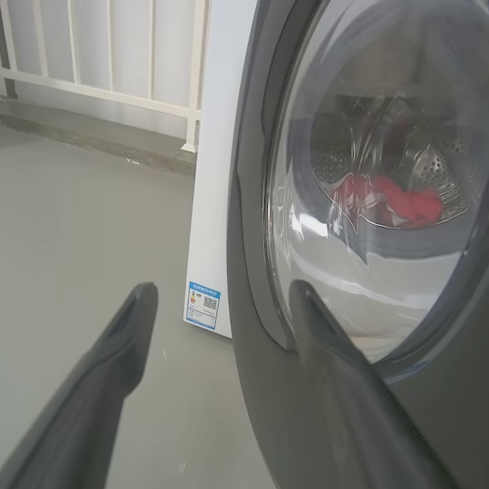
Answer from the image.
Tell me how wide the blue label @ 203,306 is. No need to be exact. ~74 mm
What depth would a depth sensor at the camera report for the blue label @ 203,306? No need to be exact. ~686 mm
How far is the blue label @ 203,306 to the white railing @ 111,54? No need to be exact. ~1100 mm
